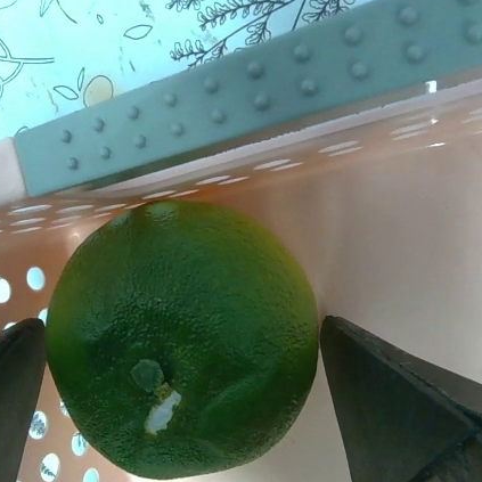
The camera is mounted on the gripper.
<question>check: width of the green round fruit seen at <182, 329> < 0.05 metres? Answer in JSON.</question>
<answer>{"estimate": false}</answer>
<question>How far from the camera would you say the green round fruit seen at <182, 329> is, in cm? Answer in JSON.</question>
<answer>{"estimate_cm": 11.3}</answer>
